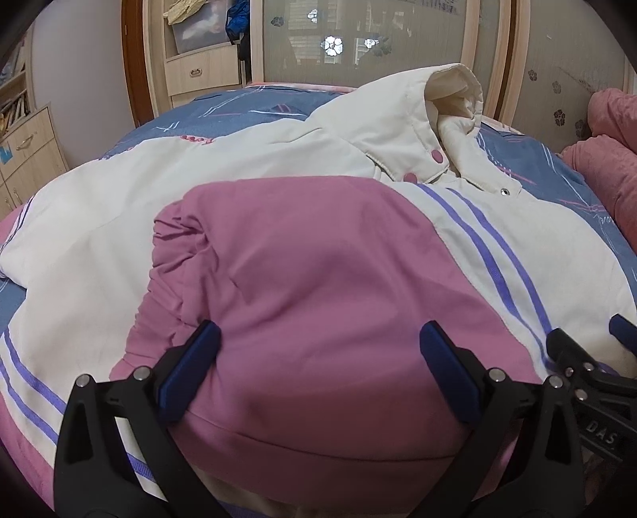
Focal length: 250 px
How far does the camera sit from point <224, 404>? A rough figure will do.
3 in.
Guess how far the jacket at pixel <319, 247> is from the lens. A rough figure will do.
4 in.
Point <235, 225> vs point <426, 173>: is the first one nearer the camera? (Y/N)
Y.
